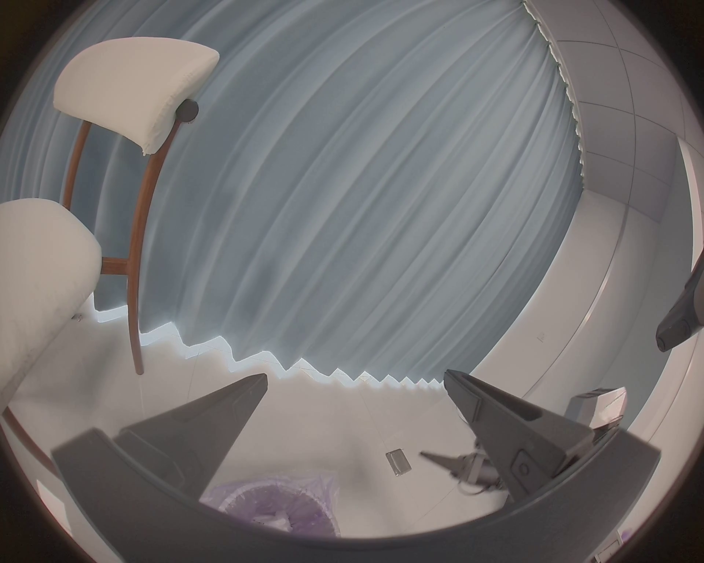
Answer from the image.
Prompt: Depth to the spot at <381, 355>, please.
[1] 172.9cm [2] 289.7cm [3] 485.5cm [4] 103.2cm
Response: [4]

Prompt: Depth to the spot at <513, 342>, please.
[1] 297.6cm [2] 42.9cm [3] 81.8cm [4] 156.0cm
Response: [4]

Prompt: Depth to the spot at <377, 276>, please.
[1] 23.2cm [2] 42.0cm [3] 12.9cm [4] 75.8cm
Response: [4]

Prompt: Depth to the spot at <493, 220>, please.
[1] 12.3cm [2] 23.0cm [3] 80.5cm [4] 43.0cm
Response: [3]

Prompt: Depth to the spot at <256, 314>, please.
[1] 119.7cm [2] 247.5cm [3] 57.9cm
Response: [3]

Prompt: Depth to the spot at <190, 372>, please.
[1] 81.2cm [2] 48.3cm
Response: [2]

